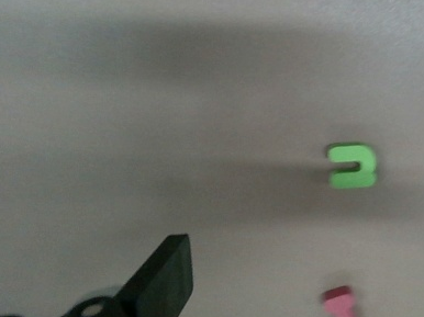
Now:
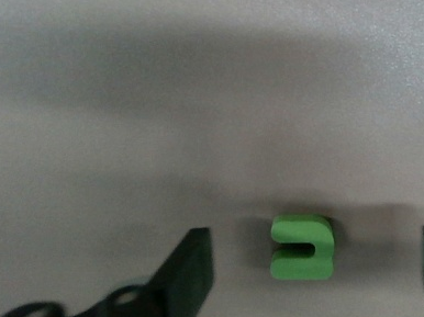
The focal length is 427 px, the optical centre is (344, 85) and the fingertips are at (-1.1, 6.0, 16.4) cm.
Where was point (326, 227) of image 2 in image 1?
[369, 150]
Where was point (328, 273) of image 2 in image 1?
[372, 181]
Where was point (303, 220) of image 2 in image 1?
[350, 146]
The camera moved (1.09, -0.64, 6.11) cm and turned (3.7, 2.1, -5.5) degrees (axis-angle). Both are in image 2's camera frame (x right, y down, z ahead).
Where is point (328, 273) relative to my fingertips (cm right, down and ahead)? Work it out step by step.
Same point in image 1: (372, 181)
Lens distortion: small
Without the rotation = (372, 181) rotated by (-3.7, -2.1, 5.5) degrees = (346, 212)
Disparity in y = 212 - 273 = -61 px
Pixels from centre = 212 - 85 = 127 px
Depth = (focal length * move down - pixels from centre * move ahead) / disparity = (427 * (-0.64) - 127 * 6.11) / (-61) = (-273.28 - 775.97) / (-61) = -1049.25 / (-61) = 17.2 cm
Right of the camera = (x - centre x) * depth / focal length = (328 - 344) * 17.2 / 427 = -0.6 cm
Down from the camera = (y - centre y) * depth / focal length = (273 - 85) * 17.2 / 427 = 7.6 cm
Offset = (right, down, depth) - fingertips = (-0.6, 7.6, 17.2) - (-1.1, 6.0, 16.4) = (0.5, 1.6, 0.8) cm
Is that point where the fingertips would close? maybe
